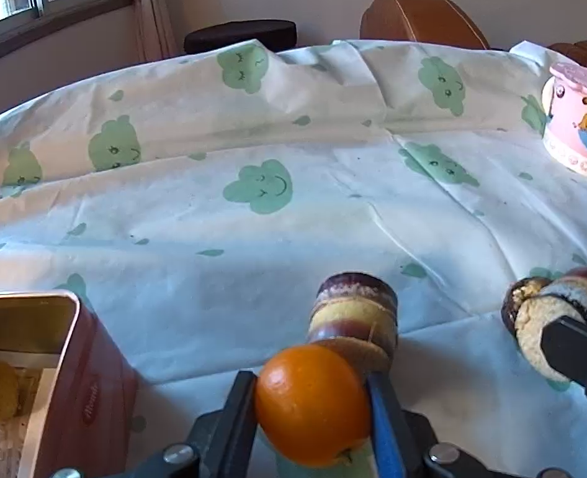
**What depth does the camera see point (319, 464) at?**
96 mm

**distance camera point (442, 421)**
118 mm

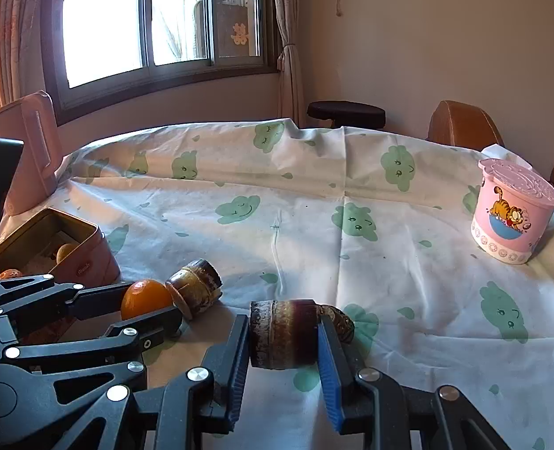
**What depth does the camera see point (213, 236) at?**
247 mm

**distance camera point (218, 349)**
89 mm

